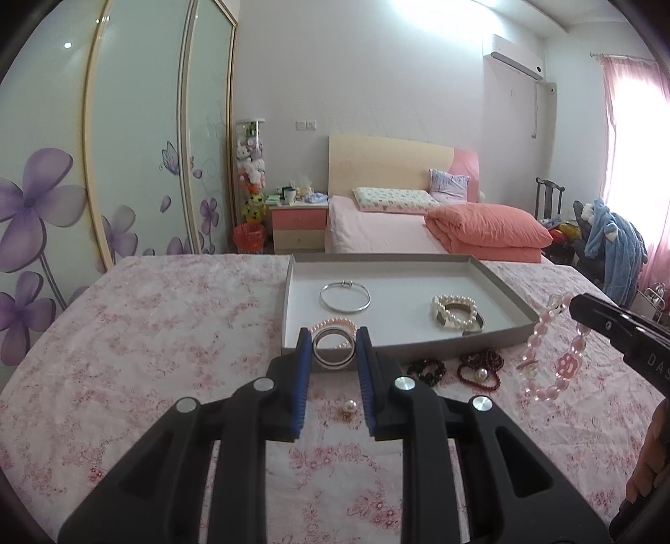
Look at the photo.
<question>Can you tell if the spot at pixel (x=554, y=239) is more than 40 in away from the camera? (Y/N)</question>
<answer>Y</answer>
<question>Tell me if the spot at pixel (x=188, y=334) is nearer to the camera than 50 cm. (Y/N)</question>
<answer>Y</answer>
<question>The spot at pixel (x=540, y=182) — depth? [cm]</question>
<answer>182.4</answer>
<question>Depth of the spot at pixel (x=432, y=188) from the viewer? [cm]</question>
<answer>210.7</answer>
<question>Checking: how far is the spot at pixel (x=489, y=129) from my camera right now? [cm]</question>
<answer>199.9</answer>
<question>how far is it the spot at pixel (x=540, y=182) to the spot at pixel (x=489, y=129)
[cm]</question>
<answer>75.1</answer>
